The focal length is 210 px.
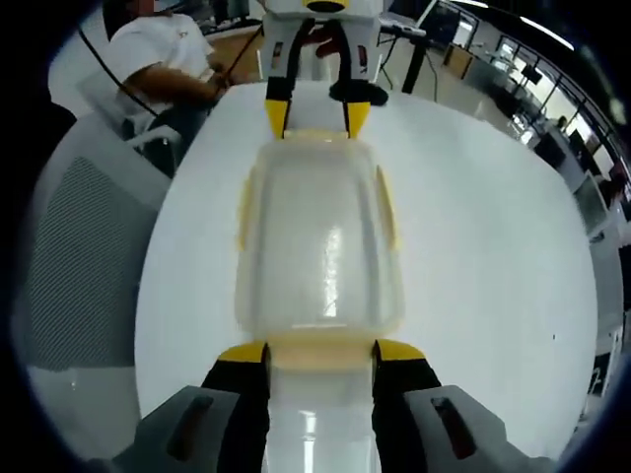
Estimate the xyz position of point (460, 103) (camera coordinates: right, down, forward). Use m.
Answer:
(1.944, -1.913, 1.882)

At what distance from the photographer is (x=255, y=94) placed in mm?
298

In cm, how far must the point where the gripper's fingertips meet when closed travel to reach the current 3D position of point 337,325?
0.9

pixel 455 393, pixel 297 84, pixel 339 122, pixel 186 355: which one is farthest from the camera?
pixel 297 84

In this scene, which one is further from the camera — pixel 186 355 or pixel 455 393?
pixel 186 355

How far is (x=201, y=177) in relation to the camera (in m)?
0.22

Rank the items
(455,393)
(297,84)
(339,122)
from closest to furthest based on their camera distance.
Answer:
(455,393) → (339,122) → (297,84)

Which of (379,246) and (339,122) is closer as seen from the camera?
(379,246)

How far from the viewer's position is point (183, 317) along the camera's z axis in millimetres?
158

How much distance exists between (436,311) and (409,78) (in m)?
0.68

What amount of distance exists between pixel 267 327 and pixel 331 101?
1.114 feet

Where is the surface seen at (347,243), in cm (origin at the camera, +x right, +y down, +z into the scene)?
(2.3, 0.1, 17.2)

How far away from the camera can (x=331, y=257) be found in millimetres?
165

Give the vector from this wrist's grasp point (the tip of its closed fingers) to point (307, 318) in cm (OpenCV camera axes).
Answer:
(-2.0, -0.3, 1.1)

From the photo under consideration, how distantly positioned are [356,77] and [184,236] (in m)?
0.23

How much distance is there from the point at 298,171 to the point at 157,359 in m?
0.25

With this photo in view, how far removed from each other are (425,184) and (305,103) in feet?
0.73

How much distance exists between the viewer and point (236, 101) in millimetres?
289

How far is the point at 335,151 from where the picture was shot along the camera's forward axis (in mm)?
214

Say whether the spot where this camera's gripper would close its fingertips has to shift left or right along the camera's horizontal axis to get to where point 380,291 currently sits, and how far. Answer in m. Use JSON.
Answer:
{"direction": "right", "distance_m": 0.039}

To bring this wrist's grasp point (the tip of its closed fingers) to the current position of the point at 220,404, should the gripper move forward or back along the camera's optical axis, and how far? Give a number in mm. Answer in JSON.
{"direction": "back", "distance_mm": 82}

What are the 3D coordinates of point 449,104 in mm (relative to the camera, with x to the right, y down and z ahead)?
(1622, -1729, 1802)

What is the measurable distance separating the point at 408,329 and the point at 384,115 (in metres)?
0.31

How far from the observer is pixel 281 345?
110 mm

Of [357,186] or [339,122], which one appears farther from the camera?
[339,122]

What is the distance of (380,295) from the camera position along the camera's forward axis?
0.17 m

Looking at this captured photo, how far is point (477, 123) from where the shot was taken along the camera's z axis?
33.0 centimetres
